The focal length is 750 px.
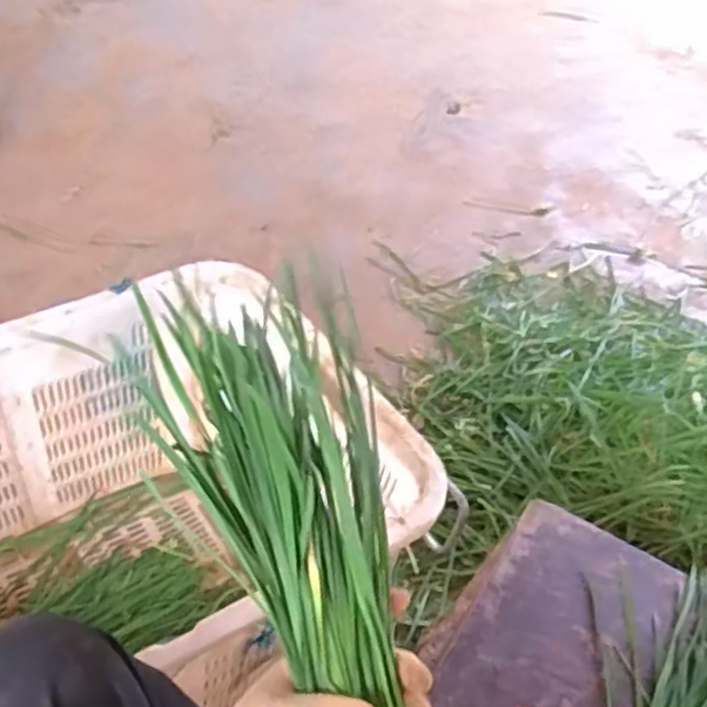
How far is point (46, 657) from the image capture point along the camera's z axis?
1.355ft

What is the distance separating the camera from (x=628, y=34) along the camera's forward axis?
8.687 ft

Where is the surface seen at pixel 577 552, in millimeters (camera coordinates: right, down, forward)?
(244, 223, 845)

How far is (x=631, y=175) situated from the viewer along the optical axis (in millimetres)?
2027

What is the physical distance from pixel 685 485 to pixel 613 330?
0.40m

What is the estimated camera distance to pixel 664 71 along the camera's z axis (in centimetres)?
247.5

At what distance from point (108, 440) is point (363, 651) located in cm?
69.5

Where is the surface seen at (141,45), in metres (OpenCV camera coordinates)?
(-0.587, -0.820, 2.160)

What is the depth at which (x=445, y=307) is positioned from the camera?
1546 millimetres

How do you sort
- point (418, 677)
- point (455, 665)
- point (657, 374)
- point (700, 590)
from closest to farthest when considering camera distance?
point (418, 677) < point (455, 665) < point (700, 590) < point (657, 374)

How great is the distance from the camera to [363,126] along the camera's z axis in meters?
1.99

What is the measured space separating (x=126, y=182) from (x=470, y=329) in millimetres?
820

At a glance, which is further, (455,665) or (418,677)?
(455,665)

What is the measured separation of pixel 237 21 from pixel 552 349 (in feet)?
4.87

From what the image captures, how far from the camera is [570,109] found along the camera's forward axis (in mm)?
2234

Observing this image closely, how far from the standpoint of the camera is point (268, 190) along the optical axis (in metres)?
1.75

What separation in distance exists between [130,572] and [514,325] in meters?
0.86

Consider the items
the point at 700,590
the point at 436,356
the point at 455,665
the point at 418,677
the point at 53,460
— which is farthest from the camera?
the point at 436,356

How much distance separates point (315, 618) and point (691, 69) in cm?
246.0

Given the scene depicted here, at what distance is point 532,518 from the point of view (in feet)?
2.85

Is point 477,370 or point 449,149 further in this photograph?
point 449,149

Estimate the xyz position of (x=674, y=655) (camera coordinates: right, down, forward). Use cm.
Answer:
(31.7, 30.3, 75.7)

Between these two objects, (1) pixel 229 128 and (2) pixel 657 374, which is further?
(1) pixel 229 128
